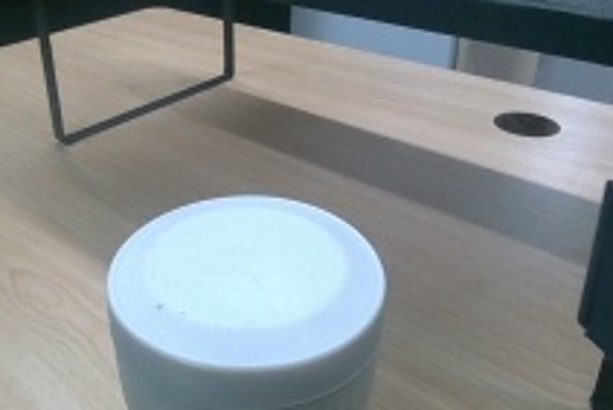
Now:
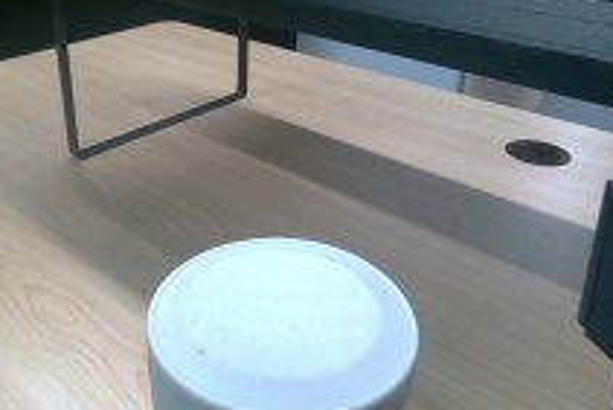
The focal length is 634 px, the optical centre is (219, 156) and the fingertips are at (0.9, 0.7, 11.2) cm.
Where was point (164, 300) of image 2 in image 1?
[125, 258]
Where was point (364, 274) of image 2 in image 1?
[331, 227]
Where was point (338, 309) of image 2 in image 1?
[302, 261]
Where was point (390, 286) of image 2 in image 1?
[360, 239]
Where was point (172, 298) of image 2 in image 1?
[134, 255]
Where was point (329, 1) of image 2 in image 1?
out of view
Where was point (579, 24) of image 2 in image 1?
out of view
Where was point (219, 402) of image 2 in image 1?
[175, 354]
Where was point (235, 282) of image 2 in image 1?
[199, 238]
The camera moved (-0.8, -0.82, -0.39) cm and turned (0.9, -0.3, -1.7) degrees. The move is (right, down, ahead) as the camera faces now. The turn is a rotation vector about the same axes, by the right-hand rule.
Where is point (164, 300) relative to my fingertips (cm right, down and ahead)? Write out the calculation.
Same point in image 1: (125, 258)
Lens distortion: small
Corrected for the turn = (125, 258) rotated by (-0.9, 0.3, 1.7) degrees = (125, 265)
Parallax in x = 125 - 164 = -39 px
Pixels from centre = 125 - 219 = -94 px
Depth = (focal length * move right - pixels from centre * move ahead) / parallax = (634 * (-0.8) - (-94) * (-0.39)) / (-39) = (-507.2 - 36.66) / (-39) = -543.86 / (-39) = 13.9 cm
Right of the camera = (x - centre x) * depth / focal length = (164 - 219) * 13.9 / 634 = -1.2 cm
Down from the camera = (y - centre y) * depth / focal length = (300 - 156) * 13.9 / 634 = 3.2 cm
From the fingertips = (right, down, depth) - fingertips = (-1.2, 3.2, 13.9) - (0.9, 0.7, 11.2) = (-2.1, 2.5, 2.7) cm
Would the fingertips close on that exact spot? no
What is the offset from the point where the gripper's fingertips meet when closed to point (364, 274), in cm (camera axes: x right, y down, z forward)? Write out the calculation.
Same point in image 1: (331, 227)
Lens distortion: small
Corrected for the turn = (331, 227) rotated by (-0.9, 0.3, 1.7) degrees = (332, 241)
Parallax in y = 241 - 274 = -33 px
Pixels from centre = 241 - 156 = 85 px
Depth = (focal length * move down - pixels from centre * move ahead) / parallax = (634 * (-0.82) - 85 * (-0.39)) / (-33) = (-519.88 - (-33.15)) / (-33) = -486.73 / (-33) = 14.7 cm
Right of the camera = (x - centre x) * depth / focal length = (364 - 219) * 14.7 / 634 = 3.4 cm
Down from the camera = (y - centre y) * depth / focal length = (274 - 156) * 14.7 / 634 = 2.7 cm
From the fingertips = (right, down, depth) - fingertips = (3.4, 2.7, 14.7) - (0.9, 0.7, 11.2) = (2.5, 2.0, 3.5) cm
Would the fingertips close on that exact spot? no
